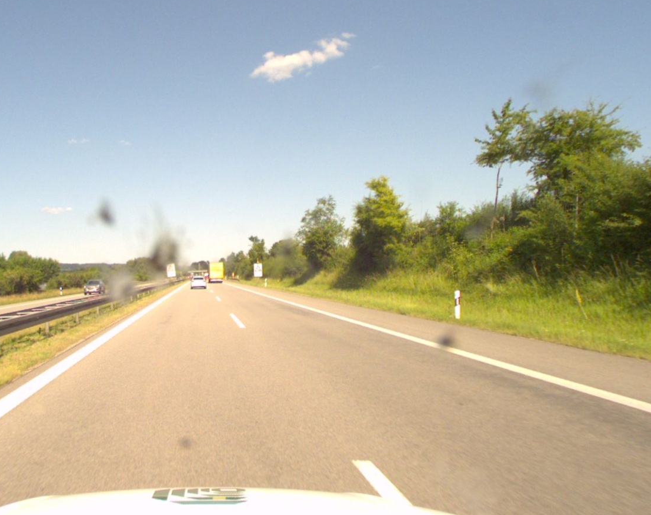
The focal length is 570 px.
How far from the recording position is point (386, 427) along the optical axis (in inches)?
230

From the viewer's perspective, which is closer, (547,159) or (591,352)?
(591,352)

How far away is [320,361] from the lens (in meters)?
10.1

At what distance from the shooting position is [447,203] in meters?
40.0

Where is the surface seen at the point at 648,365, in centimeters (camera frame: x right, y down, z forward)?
(472, 166, 1017)

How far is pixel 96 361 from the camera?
9.45 m

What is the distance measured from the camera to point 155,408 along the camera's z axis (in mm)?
6227

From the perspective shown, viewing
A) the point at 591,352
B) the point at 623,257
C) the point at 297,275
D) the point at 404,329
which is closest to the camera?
the point at 591,352

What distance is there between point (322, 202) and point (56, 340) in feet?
154

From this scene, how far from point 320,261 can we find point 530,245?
40918 mm

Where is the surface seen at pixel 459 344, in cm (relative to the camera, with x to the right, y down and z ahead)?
(252, 177, 1258)

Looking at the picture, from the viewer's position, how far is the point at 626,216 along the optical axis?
19.3 m

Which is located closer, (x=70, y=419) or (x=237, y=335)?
(x=70, y=419)

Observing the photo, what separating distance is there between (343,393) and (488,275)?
63.4 feet

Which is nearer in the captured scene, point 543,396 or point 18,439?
point 18,439

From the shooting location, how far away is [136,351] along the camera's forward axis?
36.0 ft

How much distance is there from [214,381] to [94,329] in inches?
341

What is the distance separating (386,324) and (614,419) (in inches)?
435

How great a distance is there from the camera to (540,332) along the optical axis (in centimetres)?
1452

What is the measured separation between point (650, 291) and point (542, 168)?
11.6 meters

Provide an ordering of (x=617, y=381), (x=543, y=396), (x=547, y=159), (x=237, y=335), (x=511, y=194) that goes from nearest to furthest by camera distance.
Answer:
(x=543, y=396)
(x=617, y=381)
(x=237, y=335)
(x=547, y=159)
(x=511, y=194)

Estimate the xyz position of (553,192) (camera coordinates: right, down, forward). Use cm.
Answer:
(904, -268, 2717)

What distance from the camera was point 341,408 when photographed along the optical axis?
21.4 ft
